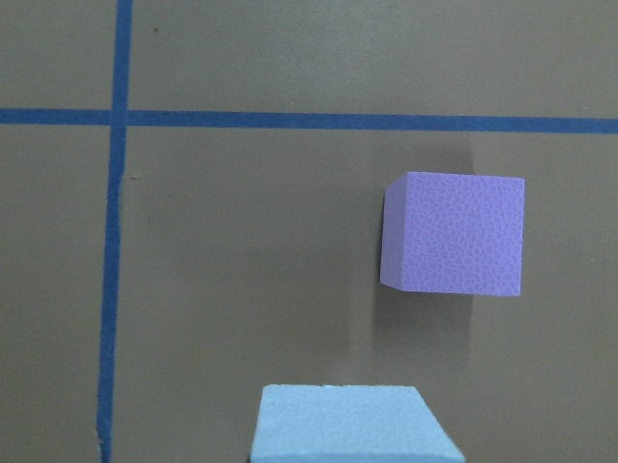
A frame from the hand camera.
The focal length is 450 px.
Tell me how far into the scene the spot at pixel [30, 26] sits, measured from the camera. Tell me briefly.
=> 28.2 cm from the camera.
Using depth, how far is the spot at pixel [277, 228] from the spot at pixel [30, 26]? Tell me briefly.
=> Approximately 20.3 cm.
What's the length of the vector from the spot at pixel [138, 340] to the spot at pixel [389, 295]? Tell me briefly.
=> 15.9 cm
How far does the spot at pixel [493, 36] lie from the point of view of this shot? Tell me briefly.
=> 29.0 cm from the camera.
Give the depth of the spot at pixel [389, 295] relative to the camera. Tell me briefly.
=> Estimated at 28.3 cm.
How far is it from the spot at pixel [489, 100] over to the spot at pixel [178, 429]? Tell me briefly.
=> 28.8 cm or so.
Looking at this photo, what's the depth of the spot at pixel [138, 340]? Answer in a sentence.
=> It's roughly 27.8 cm from the lens.
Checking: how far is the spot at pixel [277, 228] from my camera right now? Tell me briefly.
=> Maybe 28.2 cm.
